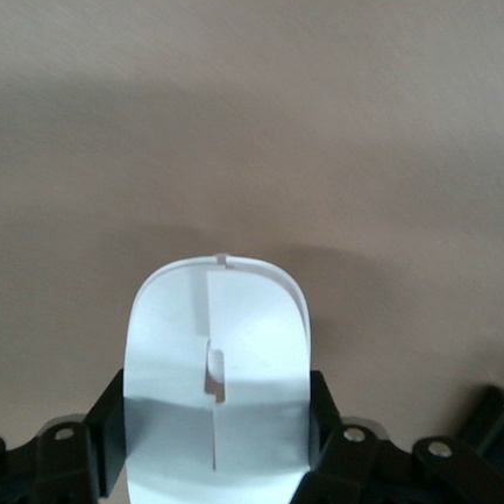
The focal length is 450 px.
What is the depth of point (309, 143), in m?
0.16
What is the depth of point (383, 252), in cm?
16.7
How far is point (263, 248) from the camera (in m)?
0.17
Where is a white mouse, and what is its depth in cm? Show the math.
Location: (217, 366)
Endpoints: (125, 382), (309, 382)
Size in pixels = 309 - 125 = 184 px
Real size ≈ 5.2 cm
Distance from the camera = focal length × real size / size in pixels = 450 × 5.2 / 184 = 12.7 cm
